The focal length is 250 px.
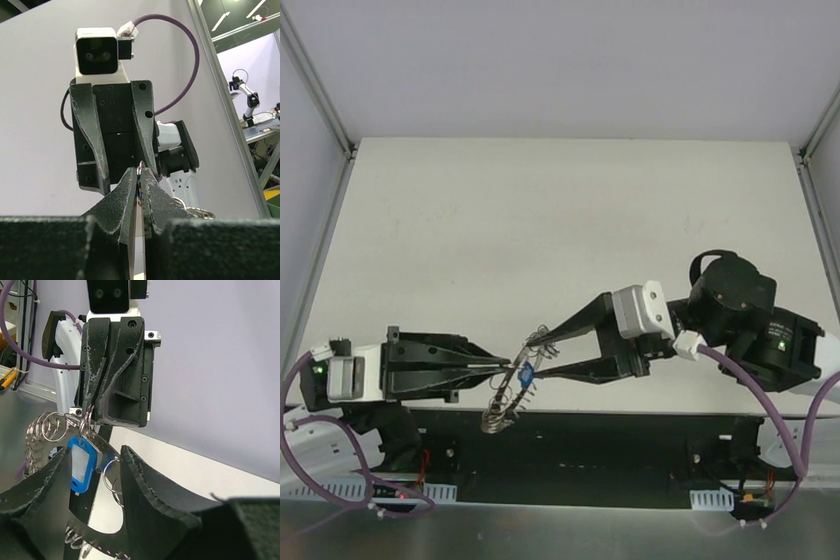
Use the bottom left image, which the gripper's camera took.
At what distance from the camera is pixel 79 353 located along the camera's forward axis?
42.6 cm

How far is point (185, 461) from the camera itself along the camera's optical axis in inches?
31.83

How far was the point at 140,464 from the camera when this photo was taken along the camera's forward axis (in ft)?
0.37

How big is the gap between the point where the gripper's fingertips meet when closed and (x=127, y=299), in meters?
0.17

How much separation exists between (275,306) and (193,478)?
0.47 metres

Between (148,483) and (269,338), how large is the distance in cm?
67.7

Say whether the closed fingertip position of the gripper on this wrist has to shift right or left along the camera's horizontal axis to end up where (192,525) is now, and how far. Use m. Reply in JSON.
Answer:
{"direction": "right", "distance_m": 0.035}

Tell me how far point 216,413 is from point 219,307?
1.015 feet

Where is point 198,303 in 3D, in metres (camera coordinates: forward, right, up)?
(0.614, 0.133, 0.272)

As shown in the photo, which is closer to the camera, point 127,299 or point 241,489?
point 127,299

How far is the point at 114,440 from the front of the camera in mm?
754

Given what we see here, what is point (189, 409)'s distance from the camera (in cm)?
80.4

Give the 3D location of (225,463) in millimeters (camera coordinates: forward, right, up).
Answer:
(926, 289, -150)

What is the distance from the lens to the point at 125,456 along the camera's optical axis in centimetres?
12.6

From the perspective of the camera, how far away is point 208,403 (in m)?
0.78

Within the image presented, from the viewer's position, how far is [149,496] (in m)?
0.08

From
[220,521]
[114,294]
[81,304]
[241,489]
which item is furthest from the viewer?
[241,489]

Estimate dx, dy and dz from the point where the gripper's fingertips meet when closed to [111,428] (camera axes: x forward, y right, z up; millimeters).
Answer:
(636, -65, -7)

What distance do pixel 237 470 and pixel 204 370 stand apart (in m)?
0.36

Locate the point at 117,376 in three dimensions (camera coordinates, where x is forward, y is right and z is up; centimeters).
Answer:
(21.3, -1.9, 3.6)

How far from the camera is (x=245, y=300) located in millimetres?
607

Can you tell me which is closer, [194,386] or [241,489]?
[194,386]

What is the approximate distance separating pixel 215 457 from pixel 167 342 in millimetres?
451

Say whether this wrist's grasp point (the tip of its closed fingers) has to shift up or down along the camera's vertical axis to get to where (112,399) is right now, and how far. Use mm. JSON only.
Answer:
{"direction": "up", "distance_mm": 36}

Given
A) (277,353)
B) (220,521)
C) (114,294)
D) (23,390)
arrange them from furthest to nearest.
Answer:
(23,390)
(277,353)
(114,294)
(220,521)

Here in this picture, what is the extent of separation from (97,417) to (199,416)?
675 millimetres

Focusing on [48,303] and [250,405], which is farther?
[250,405]
